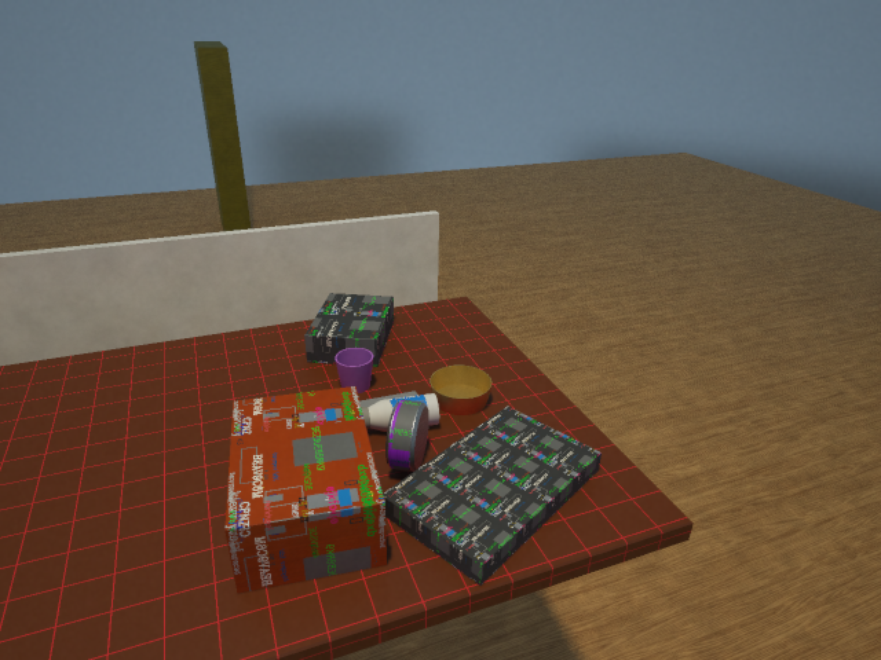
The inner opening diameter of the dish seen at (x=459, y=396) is 87 mm.
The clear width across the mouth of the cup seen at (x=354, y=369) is 51 mm.
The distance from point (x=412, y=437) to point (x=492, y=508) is 121 mm.
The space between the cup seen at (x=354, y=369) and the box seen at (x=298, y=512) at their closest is 104 mm.
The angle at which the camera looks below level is 28 deg.
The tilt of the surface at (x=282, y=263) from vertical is 0 deg.
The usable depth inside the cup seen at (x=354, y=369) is 46 mm.
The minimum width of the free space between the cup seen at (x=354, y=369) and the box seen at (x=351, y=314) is 29 mm.
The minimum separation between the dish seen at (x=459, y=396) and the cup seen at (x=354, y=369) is 89 mm.
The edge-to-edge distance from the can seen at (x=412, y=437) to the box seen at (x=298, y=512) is 21 mm.
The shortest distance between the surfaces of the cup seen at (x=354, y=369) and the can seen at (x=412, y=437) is 125 mm.
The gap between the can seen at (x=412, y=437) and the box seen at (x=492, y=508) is 8 mm.
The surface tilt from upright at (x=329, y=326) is 90 deg.
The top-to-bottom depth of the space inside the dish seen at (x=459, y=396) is 30 mm.
